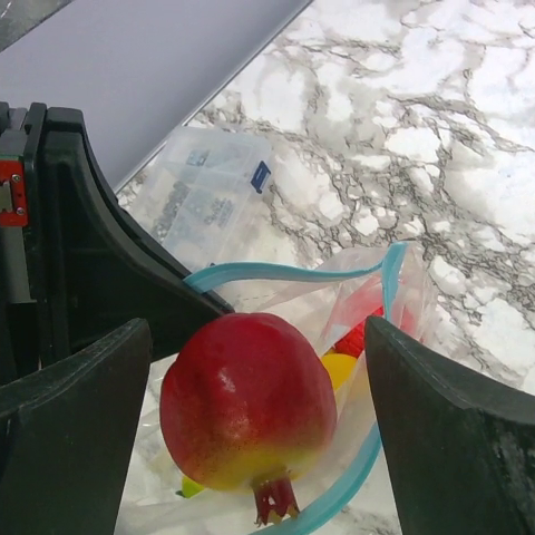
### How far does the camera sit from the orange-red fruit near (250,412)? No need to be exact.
6 inches.

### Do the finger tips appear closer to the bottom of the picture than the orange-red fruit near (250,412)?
No.

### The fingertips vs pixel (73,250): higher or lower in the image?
Lower.

